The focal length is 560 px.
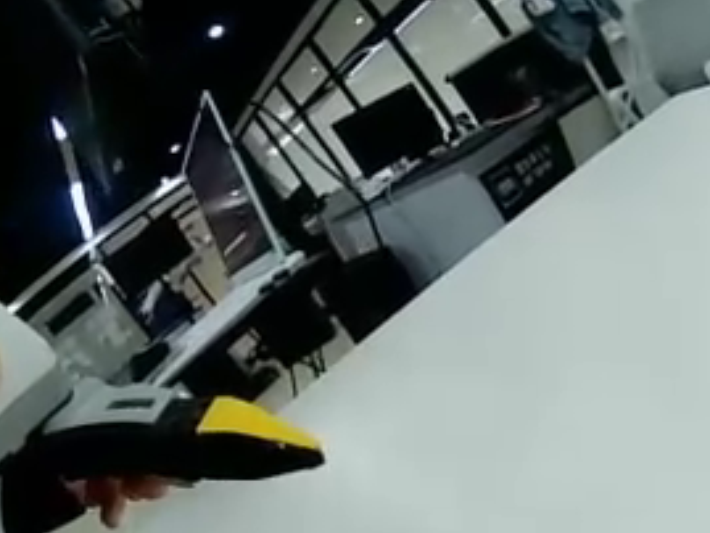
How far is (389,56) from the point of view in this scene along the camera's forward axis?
4064mm

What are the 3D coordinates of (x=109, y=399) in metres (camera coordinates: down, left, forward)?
(0.054, 0.107, 0.222)

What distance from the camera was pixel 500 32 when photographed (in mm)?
3309

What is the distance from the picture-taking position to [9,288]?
463.8 centimetres

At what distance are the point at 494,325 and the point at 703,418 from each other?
0.252 meters

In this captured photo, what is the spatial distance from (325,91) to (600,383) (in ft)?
15.451

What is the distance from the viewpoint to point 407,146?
105.01 inches

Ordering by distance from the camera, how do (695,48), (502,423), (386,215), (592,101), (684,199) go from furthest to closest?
(386,215)
(592,101)
(695,48)
(684,199)
(502,423)

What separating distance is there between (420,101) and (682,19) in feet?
4.368

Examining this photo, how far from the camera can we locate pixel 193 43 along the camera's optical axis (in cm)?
396.6

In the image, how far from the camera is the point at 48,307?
4.728 m

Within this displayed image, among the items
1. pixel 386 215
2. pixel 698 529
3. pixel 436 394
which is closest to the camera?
pixel 698 529

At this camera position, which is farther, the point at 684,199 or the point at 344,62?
the point at 344,62

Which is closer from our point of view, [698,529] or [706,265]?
[698,529]

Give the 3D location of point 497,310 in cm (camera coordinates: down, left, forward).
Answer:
(3.6, -12.7, 49.1)

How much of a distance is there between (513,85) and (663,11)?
78.3 cm

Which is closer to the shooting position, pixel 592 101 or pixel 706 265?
pixel 706 265

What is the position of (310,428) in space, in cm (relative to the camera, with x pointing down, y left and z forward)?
(14.8, 4.1, 49.4)

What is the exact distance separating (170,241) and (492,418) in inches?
131.02

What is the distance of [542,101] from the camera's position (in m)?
2.227

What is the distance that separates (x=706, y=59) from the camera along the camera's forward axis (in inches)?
69.42

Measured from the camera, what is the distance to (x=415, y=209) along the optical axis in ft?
7.583

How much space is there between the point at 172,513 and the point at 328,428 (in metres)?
0.200
